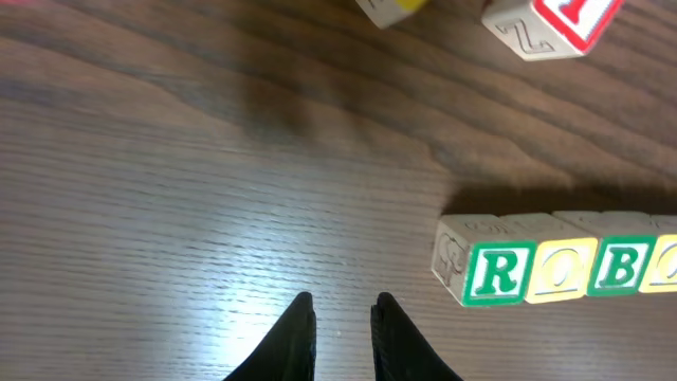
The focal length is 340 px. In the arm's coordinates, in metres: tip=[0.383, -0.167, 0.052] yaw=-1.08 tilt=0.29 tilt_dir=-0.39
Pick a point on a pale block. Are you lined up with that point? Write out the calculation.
Pale block: at (567, 245)
Going straight down, the gripper lands at: (309, 231)
Error right in the image ≈ 0.105 m
Error up in the image ≈ -0.001 m
Image right, in the arm's axes = (cos(yaw), sin(yaw)) = (cos(-1.08), sin(-1.08)) = (0.471, -0.882)
Image up, in the arm's axes = (-sin(yaw), cos(yaw)) = (0.882, 0.471)
Move = error right · image right + error up · image up = 0.105 · (0.471, -0.882) + (-0.001) · (0.882, 0.471) = (0.049, -0.093) m
Target = tip + move = (0.383, -0.167) + (0.049, -0.093) = (0.432, -0.260) m
Length of the move = √(0.049² + (-0.093)²) = 0.105 m
Lined up (within 0.02 m)? 0.105 ≥ 0.02, so no
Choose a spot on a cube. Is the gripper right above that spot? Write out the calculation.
Cube: at (482, 253)
Going straight down, the gripper lands at: (309, 231)
Error right in the image ≈ 0.065 m
Error up in the image ≈ -0.002 m
Image right, in the arm's axes = (cos(yaw), sin(yaw)) = (cos(-1.08), sin(-1.08)) = (0.471, -0.882)
Image up, in the arm's axes = (-sin(yaw), cos(yaw)) = (0.882, 0.471)
Move = error right · image right + error up · image up = 0.065 · (0.471, -0.882) + (-0.002) · (0.882, 0.471) = (0.029, -0.058) m
Target = tip + move = (0.383, -0.167) + (0.029, -0.058) = (0.412, -0.225) m
Length of the move = √(0.029² + (-0.058)²) = 0.065 m
Lined up (within 0.02 m)? 0.065 ≥ 0.02, so no
